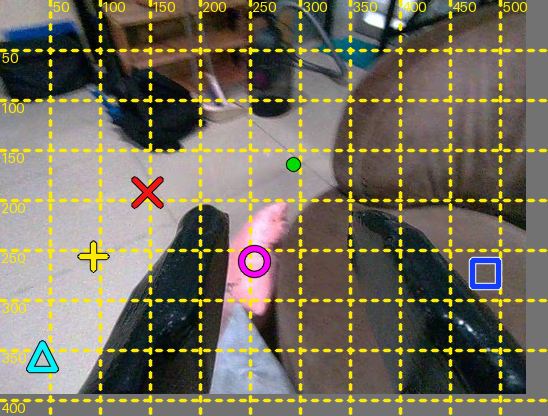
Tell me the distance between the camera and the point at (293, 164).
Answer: about 130.6 centimeters
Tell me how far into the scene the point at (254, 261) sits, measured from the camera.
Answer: about 62.6 centimeters
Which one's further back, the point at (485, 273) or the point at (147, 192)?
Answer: the point at (147, 192)
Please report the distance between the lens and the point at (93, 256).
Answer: about 103.0 centimeters
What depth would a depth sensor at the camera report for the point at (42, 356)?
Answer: about 83.6 centimeters
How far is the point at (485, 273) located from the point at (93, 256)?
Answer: about 102.1 centimeters
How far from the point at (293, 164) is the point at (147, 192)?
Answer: about 56.4 centimeters
